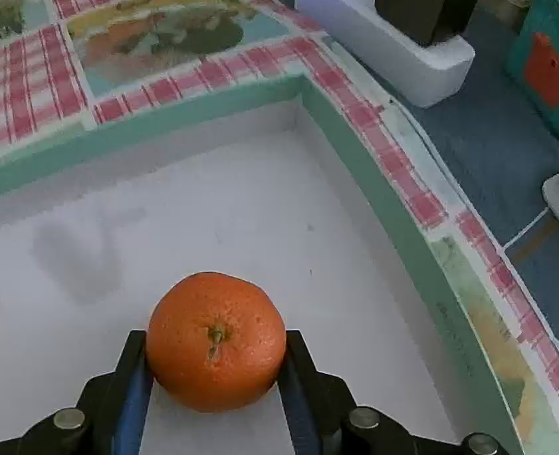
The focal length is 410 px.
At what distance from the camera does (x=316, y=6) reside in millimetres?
225

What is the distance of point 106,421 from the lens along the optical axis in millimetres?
73

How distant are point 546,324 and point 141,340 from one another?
6.54 inches

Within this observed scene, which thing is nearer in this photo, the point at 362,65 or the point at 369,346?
the point at 369,346

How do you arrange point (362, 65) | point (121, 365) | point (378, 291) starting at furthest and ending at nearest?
point (362, 65)
point (378, 291)
point (121, 365)

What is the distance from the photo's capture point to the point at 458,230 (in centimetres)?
16.8

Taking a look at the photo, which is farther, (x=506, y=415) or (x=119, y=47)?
(x=119, y=47)

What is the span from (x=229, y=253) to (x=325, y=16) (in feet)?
0.536

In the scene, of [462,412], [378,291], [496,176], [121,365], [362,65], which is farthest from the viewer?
[362,65]

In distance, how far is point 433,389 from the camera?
0.429ft

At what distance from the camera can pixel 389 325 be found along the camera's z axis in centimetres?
14.1

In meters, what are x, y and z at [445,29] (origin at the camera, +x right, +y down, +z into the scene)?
(0.090, -0.101, 0.183)

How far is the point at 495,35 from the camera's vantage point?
263 mm

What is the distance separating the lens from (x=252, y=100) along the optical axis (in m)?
0.157

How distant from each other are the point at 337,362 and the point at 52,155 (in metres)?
0.127

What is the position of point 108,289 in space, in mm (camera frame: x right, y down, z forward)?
(-61, 23, 137)

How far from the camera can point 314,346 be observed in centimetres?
13.5

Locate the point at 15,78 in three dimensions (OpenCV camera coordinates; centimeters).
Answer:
(-14.8, -8.8, 18.8)

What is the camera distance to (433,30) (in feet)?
0.585

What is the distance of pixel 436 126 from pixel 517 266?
82 mm

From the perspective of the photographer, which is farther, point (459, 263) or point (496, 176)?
point (496, 176)

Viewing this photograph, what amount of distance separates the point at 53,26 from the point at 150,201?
0.178 metres

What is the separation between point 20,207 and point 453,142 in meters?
0.205
